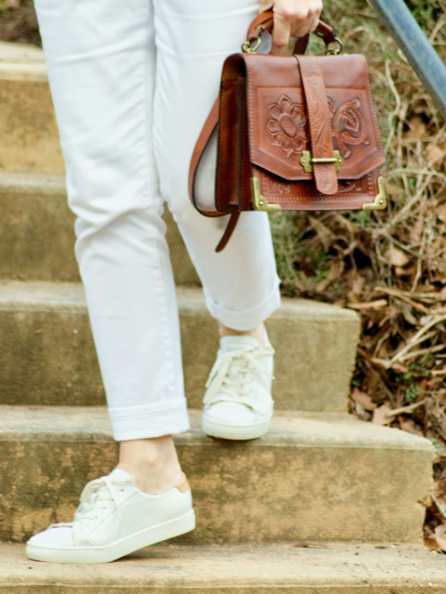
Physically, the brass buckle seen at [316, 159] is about 0.06 meters in length.
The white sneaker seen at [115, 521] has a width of 0.12 meters.
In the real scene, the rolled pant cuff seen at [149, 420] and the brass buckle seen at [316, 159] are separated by 0.46 meters, point to point.
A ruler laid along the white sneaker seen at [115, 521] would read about 0.26 meters.
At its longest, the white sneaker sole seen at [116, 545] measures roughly 0.25 meters.
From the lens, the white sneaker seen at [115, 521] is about 1.50 meters away.
